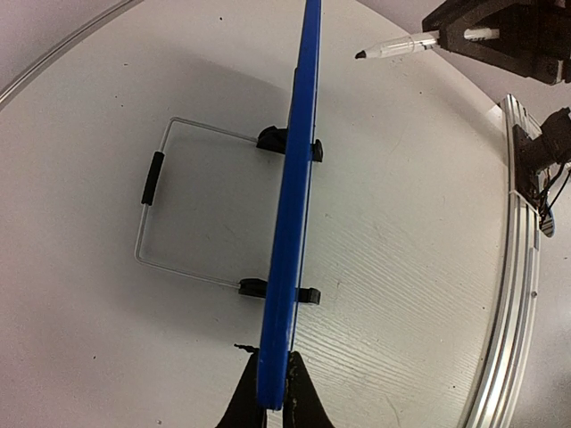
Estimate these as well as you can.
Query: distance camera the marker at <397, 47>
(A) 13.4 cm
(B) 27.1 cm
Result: A
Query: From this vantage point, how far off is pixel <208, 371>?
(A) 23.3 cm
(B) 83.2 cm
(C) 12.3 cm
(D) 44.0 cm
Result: A
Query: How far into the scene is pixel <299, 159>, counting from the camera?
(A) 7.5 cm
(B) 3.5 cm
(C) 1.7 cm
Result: A
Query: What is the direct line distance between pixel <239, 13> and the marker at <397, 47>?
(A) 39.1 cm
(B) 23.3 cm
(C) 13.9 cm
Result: A
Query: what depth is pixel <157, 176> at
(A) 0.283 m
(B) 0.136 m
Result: A
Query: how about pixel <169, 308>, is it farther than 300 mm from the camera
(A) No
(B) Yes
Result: A
